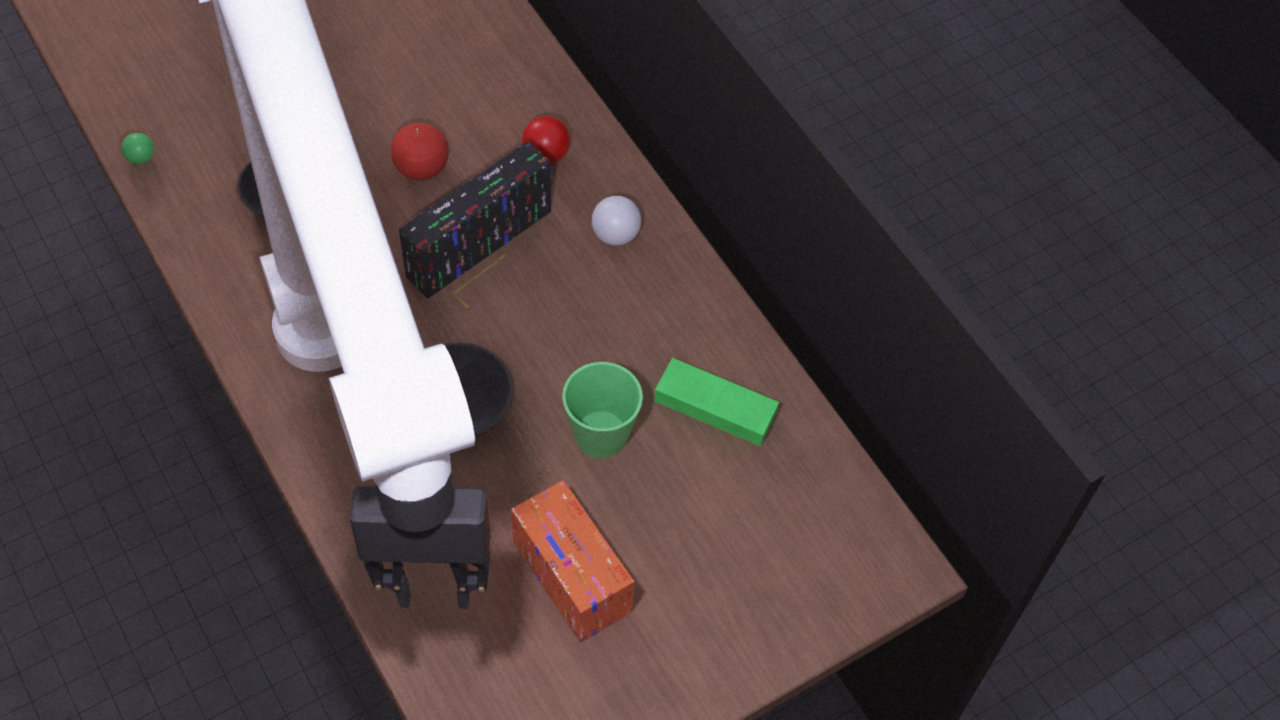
Which sits further from the lens, the surface at (1154, 442) or the surface at (503, 377)? the surface at (1154, 442)
By how much does the camera's distance to the ball at (548, 137) exceed its distance to the box at (572, 561)? approximately 0.31m
Estimate how far from the lens the cup at (602, 407) is. approximately 1.81m
Which one is deeper in the image, the surface at (626, 415) or the surface at (328, 281)? the surface at (626, 415)
Say the depth of the surface at (367, 582). approximately 1.70m
Depth ordering question: the surface at (123, 276) in front of the surface at (536, 89) relative to the camera? no
Please estimate how far the box at (572, 561) lies from the ball at (548, 137). approximately 0.55m
Checking: how far is the cup at (602, 407) from the surface at (503, 377)? approximately 0.11m
